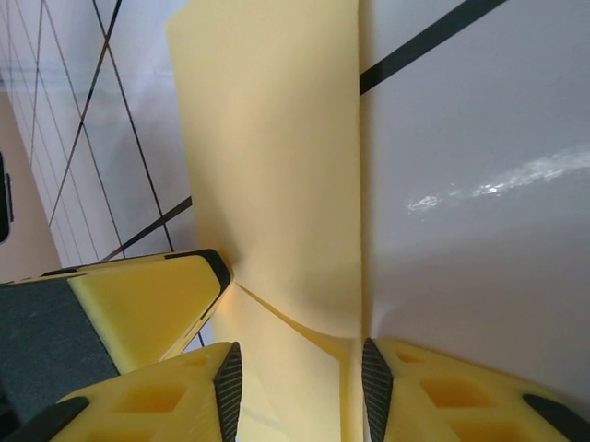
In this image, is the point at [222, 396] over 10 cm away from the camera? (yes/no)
No
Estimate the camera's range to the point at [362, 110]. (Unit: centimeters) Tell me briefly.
The depth is 8.1 cm.
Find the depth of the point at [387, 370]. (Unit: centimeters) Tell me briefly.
7.2 cm, roughly.
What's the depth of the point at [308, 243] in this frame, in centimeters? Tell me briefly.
10.5 cm or so.
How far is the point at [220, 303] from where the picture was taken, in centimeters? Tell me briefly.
It's roughly 16.1 cm from the lens.
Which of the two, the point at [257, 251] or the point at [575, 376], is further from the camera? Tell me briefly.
The more distant is the point at [257, 251].
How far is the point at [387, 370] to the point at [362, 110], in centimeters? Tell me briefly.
roughly 5.5 cm
